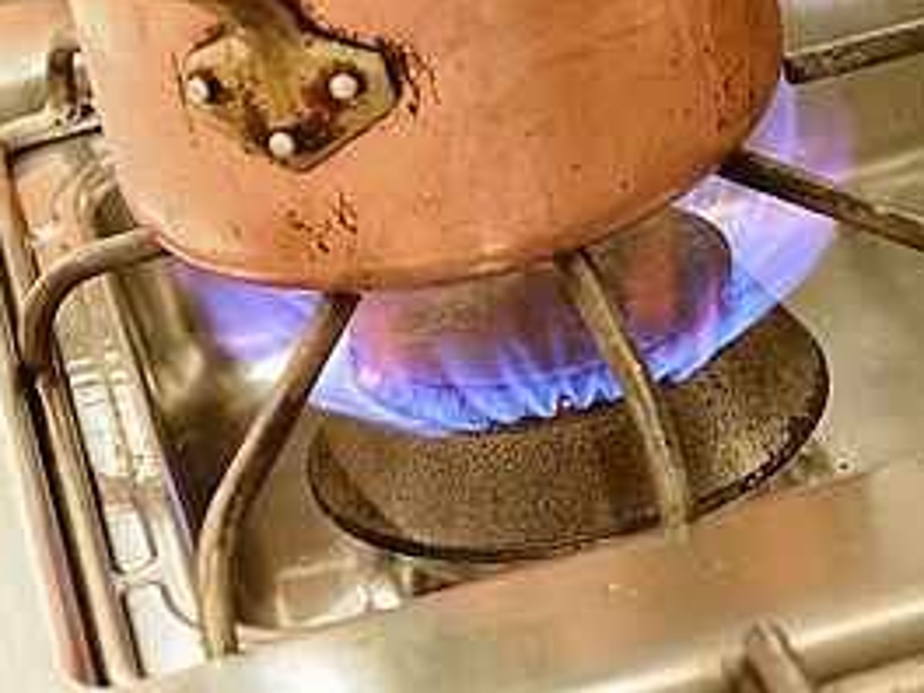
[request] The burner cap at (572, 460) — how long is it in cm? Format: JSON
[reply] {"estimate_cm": 12.5}
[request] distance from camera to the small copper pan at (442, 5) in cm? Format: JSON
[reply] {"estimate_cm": 104.0}
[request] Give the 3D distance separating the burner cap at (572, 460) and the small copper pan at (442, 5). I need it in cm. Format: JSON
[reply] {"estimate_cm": 14.2}
